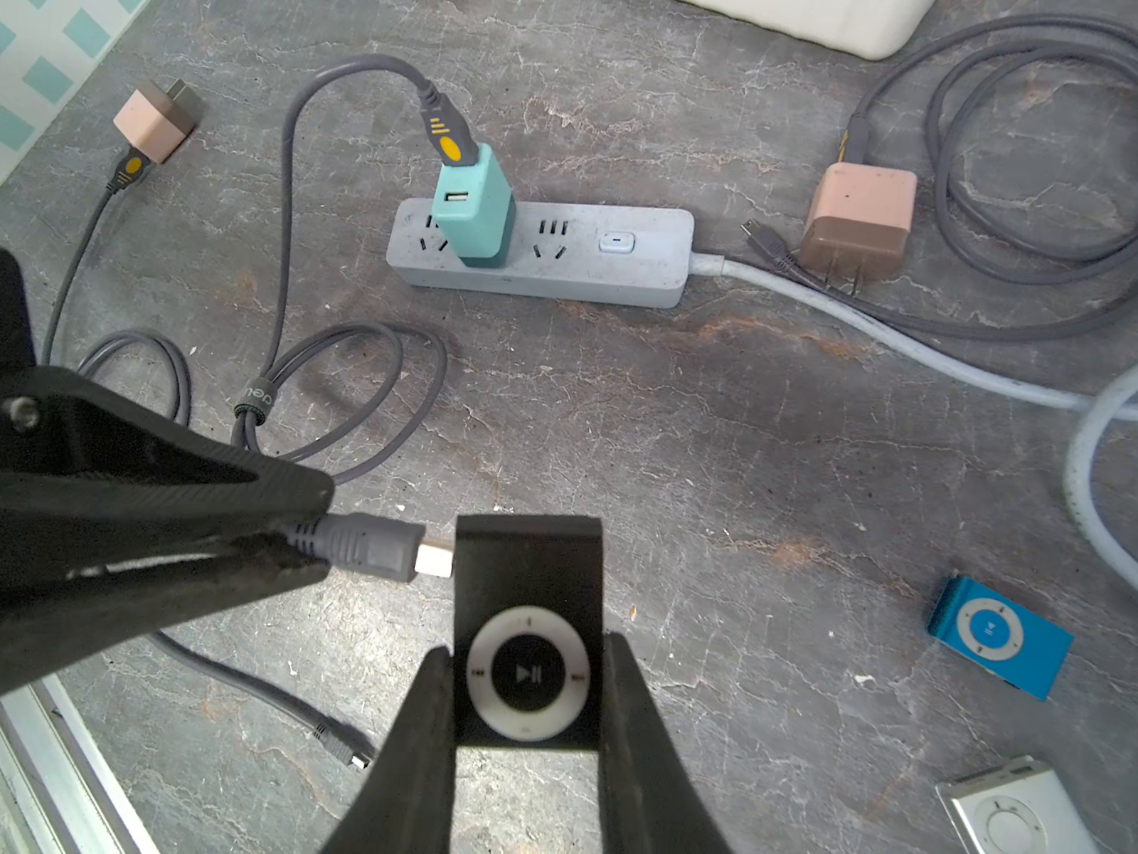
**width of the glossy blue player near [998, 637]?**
approximately 0.029 m

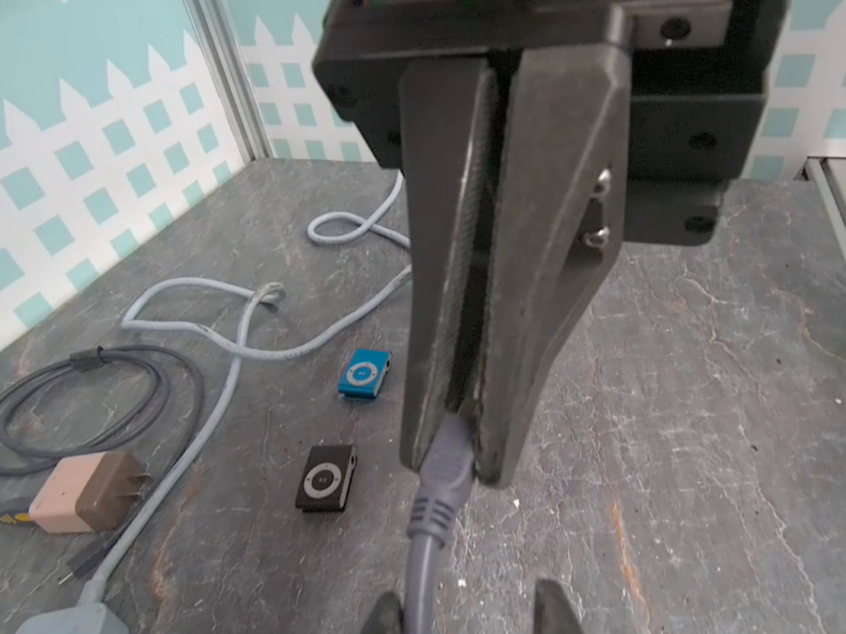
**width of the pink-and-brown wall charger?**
approximately 0.054 m

